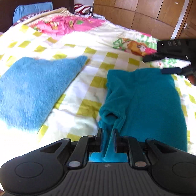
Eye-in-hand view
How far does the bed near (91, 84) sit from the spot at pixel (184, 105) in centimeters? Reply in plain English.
A string stretched from the spot at pixel (184, 105) to the bed near (91, 84) would measure 37.9 cm.

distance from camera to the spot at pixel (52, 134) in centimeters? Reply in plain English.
The z-distance from the camera to the spot at pixel (52, 134) is 24.6 cm.

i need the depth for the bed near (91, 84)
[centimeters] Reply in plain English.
In this image, the depth of the bed near (91, 84) is roughly 36.4 cm.

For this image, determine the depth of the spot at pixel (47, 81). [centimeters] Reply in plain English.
The spot at pixel (47, 81) appears at a camera distance of 27.5 cm.

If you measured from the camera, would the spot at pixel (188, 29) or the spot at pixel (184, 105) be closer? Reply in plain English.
Of the spot at pixel (188, 29) and the spot at pixel (184, 105), the shallower in depth is the spot at pixel (184, 105).

